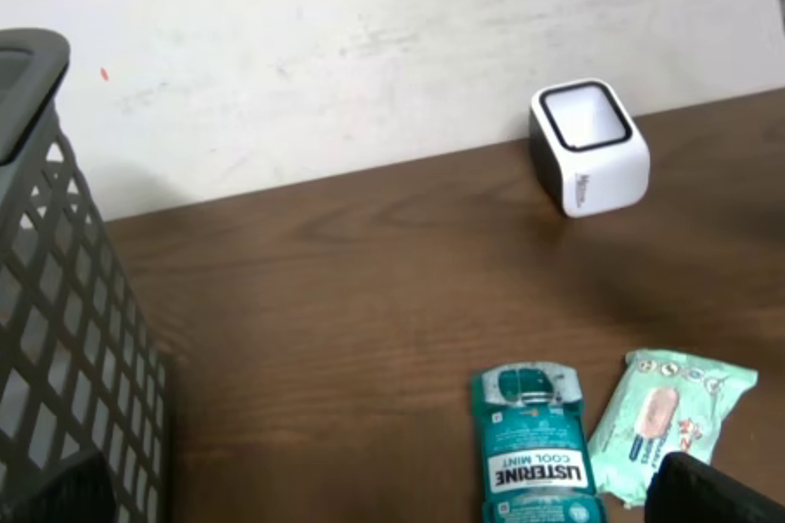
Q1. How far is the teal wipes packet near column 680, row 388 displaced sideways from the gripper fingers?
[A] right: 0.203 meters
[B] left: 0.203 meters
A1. [A]

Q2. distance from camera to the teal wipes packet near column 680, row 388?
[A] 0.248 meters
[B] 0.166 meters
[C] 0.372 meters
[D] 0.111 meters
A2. [C]

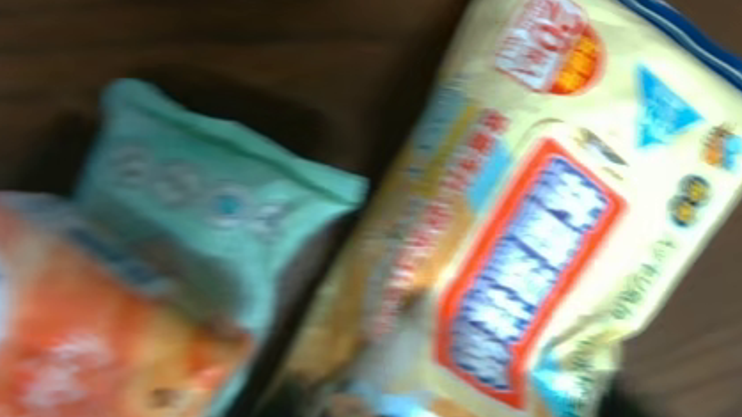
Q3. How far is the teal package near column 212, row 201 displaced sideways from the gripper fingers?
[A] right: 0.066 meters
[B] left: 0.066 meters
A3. [B]

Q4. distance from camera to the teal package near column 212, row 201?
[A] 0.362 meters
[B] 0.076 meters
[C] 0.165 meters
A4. [C]

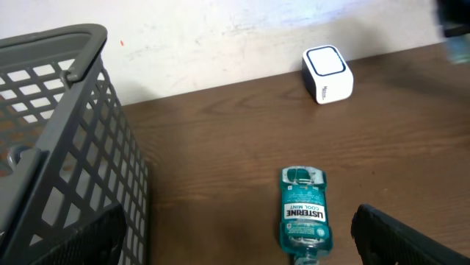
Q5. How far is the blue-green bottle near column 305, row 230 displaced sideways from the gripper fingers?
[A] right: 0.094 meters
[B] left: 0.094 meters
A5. [A]

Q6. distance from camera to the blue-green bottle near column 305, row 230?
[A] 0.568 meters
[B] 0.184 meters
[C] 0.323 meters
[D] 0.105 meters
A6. [C]

